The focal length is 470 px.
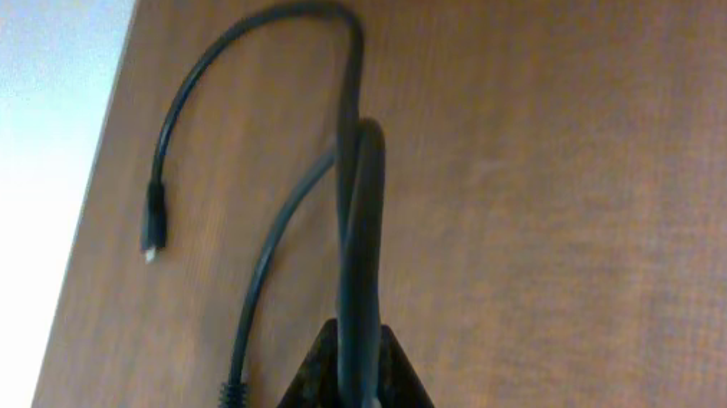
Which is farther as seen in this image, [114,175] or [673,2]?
[114,175]

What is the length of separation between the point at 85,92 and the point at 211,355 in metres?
0.208

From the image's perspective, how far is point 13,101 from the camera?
278mm

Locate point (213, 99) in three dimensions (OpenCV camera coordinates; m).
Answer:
(-0.084, -0.058, 0.257)

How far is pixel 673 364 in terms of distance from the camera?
0.126 m

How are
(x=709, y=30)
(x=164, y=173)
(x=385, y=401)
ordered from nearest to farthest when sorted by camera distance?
1. (x=385, y=401)
2. (x=709, y=30)
3. (x=164, y=173)

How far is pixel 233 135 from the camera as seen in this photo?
242mm

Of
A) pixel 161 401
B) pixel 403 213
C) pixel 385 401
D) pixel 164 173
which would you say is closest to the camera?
pixel 385 401

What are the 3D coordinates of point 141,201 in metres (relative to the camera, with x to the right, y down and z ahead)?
(-0.133, -0.001, 0.278)

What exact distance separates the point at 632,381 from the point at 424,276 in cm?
7.0

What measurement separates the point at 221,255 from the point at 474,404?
13.7cm

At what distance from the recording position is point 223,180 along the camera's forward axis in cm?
24.1

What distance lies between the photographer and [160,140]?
277 mm

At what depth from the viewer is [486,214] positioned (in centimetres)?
16.1

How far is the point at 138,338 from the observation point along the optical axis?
25.6 centimetres

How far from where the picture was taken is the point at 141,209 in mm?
276

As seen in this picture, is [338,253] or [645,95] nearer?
[645,95]

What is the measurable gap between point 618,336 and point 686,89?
0.244ft

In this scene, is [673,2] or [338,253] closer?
[673,2]

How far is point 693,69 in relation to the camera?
13.4 cm

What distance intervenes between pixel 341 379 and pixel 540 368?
0.097m

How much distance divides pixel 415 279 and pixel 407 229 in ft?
0.062

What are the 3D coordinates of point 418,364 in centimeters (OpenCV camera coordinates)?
(1.9, 5.6, 16.6)
